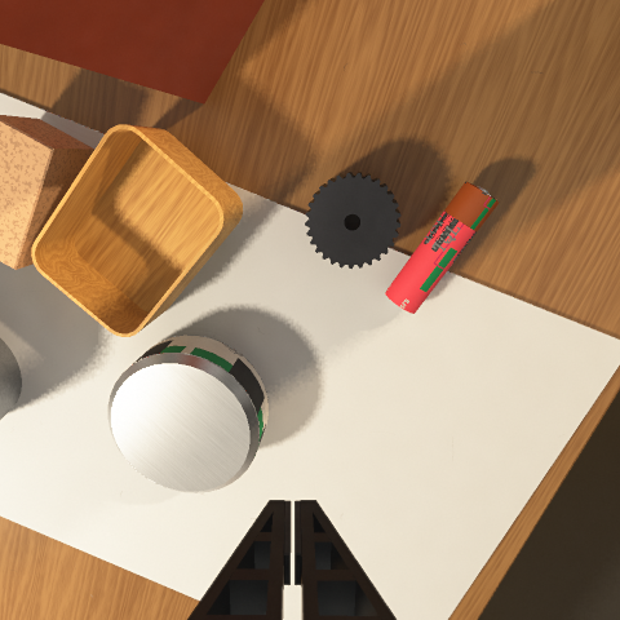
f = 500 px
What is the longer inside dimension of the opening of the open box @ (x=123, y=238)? 85 mm
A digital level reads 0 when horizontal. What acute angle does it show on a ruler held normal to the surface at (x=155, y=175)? 90 deg
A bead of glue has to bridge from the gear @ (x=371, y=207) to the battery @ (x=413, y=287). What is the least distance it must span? 12 mm
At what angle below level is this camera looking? 71 deg
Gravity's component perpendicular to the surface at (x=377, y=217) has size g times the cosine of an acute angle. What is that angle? 0 deg
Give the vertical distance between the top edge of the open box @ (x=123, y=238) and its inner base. 35 mm
